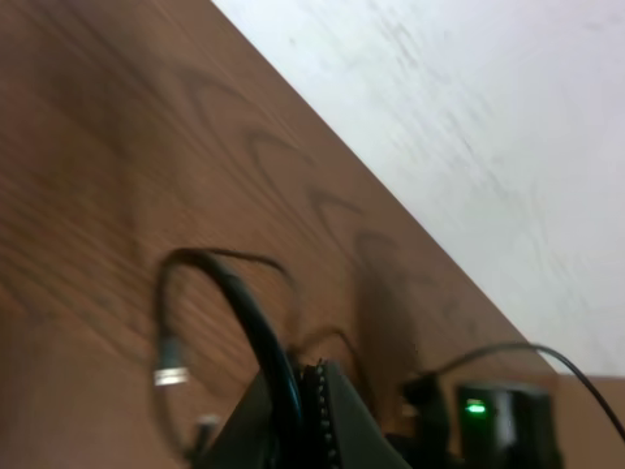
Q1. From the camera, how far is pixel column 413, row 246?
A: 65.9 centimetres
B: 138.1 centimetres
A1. A

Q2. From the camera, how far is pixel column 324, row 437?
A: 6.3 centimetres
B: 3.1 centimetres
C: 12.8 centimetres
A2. A

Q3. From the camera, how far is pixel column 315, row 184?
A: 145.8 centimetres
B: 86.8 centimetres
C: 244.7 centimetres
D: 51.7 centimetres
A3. D

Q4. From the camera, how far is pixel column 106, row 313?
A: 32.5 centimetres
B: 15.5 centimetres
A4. A

